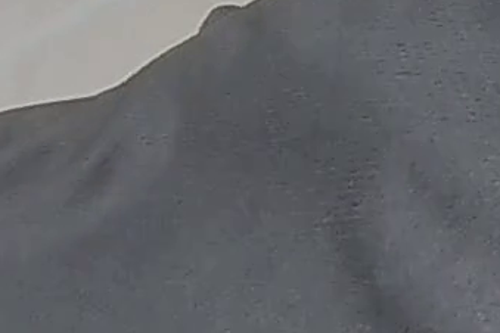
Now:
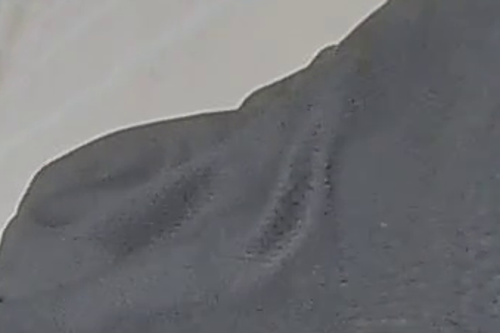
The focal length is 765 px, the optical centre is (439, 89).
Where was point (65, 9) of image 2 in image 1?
out of view
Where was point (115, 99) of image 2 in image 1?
out of view
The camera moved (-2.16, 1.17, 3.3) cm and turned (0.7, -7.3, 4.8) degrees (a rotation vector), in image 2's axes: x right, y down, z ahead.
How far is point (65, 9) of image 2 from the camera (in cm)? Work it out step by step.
Match in image 1: out of view, so can't triangulate
Depth by eye ≈ 56.1 cm
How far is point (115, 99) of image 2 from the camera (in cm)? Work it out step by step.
Match in image 1: out of view, so can't triangulate
Depth by eye ≈ 35.1 cm
